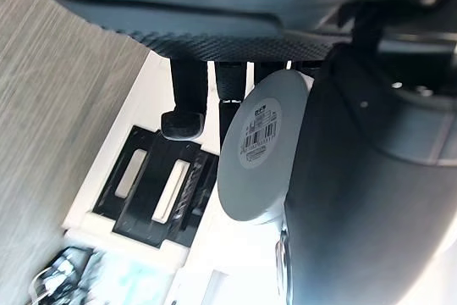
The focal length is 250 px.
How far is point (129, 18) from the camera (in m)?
0.055
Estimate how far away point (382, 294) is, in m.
0.059
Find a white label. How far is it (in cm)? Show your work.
Location: (261, 131)
Opposite edges: (248, 168), (271, 99)
Span in the image = sqrt((271 - 248)^2 + (168 - 99)^2) = 73 px
Real span ≈ 2.9 cm
Distance = focal length * real span / span in the image = 250 * 2.9 / 73 = 9.9 cm
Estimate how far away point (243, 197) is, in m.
0.097
